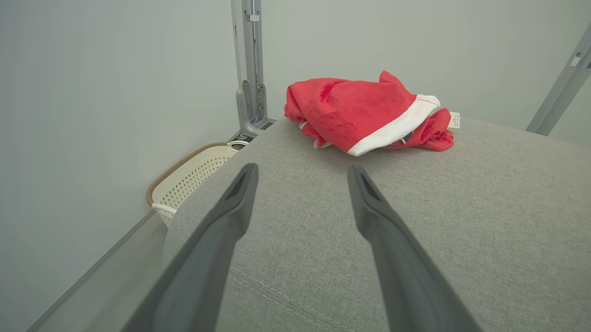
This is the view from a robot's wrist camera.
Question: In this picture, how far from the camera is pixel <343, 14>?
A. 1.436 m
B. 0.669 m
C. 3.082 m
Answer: B. 0.669 m

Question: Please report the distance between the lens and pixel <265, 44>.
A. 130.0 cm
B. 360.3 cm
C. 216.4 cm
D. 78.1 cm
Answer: D. 78.1 cm

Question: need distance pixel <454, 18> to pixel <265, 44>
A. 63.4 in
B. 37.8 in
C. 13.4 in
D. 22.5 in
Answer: D. 22.5 in

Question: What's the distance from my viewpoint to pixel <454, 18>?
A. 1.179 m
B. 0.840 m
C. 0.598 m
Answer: C. 0.598 m

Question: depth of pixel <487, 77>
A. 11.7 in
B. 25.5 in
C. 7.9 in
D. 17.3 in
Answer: B. 25.5 in

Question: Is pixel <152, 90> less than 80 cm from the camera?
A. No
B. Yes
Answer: B. Yes

